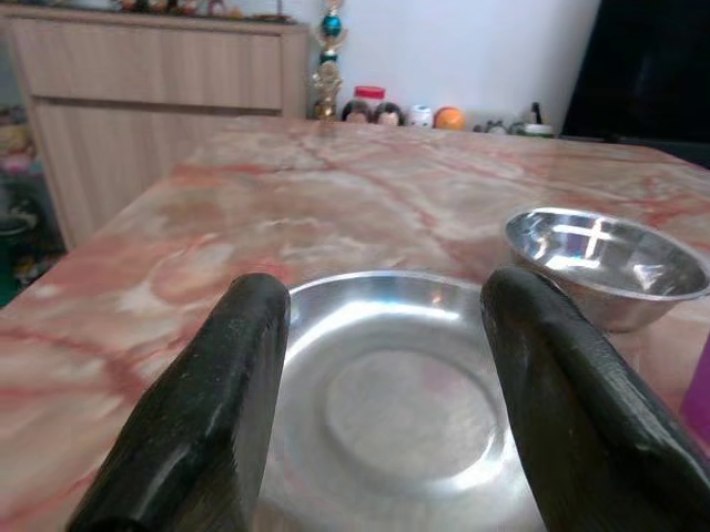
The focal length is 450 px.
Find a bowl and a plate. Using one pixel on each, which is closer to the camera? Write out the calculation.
Bowl: at (625, 272), depth ≈ 35.5 cm
Plate: at (393, 438), depth ≈ 22.1 cm
Comparison: 22.1 < 35.5
Closer: plate
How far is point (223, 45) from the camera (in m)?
0.912
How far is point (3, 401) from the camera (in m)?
0.228
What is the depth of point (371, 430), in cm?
22.4
